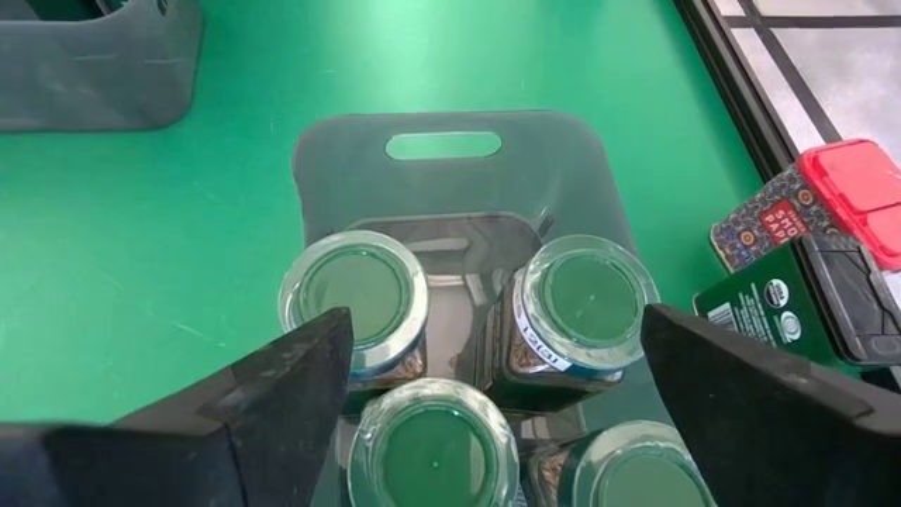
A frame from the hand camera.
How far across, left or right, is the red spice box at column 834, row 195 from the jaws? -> 17.3 centimetres right
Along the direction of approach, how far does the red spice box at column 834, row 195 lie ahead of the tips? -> 11.4 centimetres
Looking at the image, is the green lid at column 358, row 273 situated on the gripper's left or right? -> left
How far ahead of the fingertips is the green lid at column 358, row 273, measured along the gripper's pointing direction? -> 3.2 centimetres
